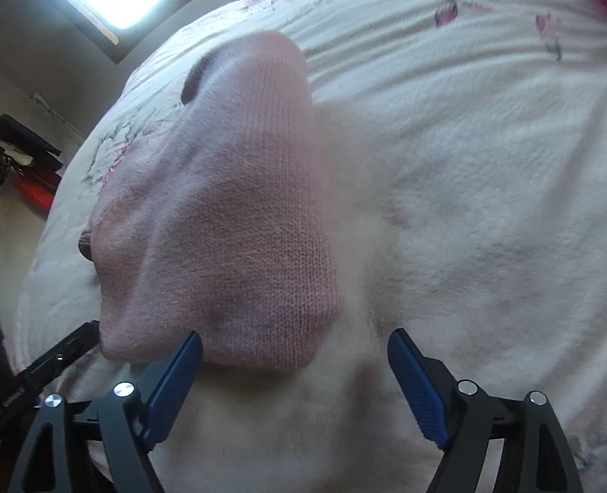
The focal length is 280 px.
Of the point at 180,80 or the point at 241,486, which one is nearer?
the point at 241,486

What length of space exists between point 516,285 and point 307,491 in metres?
0.156

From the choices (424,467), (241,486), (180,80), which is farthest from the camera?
(180,80)

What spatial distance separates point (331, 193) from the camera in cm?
17.3

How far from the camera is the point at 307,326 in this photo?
0.112 metres

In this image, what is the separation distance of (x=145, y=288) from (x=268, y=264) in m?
0.090

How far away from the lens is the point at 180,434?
0.492 feet

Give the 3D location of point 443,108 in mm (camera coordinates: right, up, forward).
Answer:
(100, 99, 161)

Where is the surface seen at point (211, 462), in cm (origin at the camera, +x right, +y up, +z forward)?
(-6.0, -14.2, 13.4)

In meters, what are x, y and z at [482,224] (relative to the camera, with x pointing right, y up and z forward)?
(0.097, 0.013, 0.126)

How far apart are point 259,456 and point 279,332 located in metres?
0.090

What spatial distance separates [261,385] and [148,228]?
0.417 ft

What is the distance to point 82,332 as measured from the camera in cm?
14.9

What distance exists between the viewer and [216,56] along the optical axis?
0.190m

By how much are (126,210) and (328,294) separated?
0.574 ft

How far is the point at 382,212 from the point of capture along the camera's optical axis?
15.4cm

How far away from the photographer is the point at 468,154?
14.2 cm

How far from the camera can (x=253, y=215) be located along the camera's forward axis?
0.124 metres

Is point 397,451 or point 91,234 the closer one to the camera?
point 397,451

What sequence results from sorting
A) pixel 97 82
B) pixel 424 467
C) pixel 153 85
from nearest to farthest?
1. pixel 424 467
2. pixel 153 85
3. pixel 97 82

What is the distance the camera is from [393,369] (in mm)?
102

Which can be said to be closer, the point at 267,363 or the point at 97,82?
the point at 267,363

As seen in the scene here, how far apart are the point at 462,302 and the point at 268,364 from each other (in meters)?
0.097
